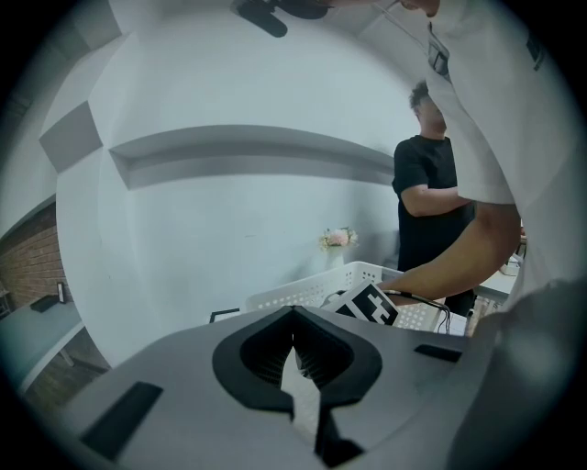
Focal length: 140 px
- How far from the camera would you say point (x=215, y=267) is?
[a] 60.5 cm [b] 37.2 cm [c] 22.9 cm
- a
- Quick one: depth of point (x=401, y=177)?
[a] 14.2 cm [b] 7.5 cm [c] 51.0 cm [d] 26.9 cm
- c
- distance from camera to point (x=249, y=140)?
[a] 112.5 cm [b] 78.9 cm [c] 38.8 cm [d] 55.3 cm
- d
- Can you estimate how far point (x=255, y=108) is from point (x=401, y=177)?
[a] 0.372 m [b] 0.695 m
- b
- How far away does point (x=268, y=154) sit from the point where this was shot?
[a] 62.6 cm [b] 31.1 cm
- a
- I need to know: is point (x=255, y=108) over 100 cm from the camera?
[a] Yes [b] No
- b
